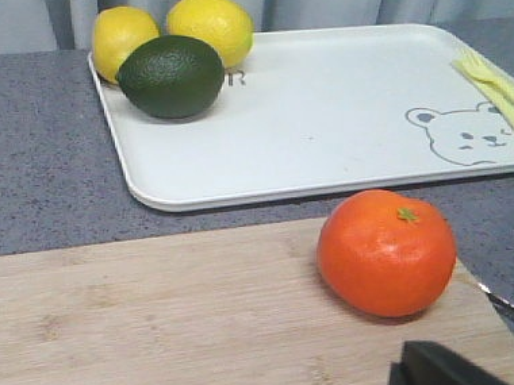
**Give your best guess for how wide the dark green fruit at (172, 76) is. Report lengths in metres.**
0.070m

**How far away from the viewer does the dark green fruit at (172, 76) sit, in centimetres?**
50.7cm

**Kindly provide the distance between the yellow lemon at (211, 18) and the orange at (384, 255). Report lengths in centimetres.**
31.7cm

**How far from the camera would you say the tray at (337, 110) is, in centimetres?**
57.1cm

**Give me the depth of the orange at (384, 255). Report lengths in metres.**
0.341m

